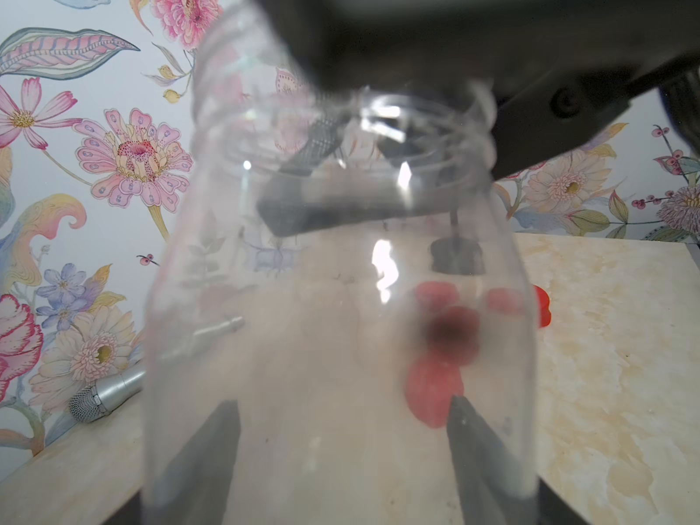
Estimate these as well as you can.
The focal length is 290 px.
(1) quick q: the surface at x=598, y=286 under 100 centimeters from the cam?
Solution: Yes
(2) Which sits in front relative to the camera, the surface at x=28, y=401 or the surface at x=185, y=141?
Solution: The surface at x=28, y=401
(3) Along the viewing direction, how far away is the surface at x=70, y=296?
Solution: About 38.9 centimeters
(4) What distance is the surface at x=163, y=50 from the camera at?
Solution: About 44.9 centimeters
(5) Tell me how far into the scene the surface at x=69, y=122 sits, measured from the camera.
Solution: About 36.9 centimeters
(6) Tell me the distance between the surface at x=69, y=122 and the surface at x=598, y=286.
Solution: About 76.5 centimeters
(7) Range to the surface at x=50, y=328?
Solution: About 37.7 centimeters
